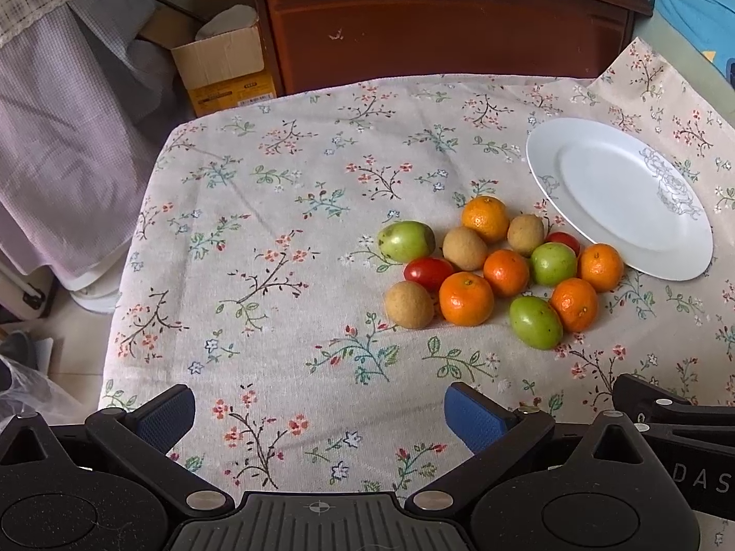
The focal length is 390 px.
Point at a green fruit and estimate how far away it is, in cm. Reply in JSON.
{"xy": [404, 241], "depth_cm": 23.6}
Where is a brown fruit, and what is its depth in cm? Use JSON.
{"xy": [465, 250], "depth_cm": 23.0}
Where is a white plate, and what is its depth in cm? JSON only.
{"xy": [615, 189], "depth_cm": 26.6}
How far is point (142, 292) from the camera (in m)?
0.260
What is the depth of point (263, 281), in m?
0.258
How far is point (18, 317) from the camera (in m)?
0.638
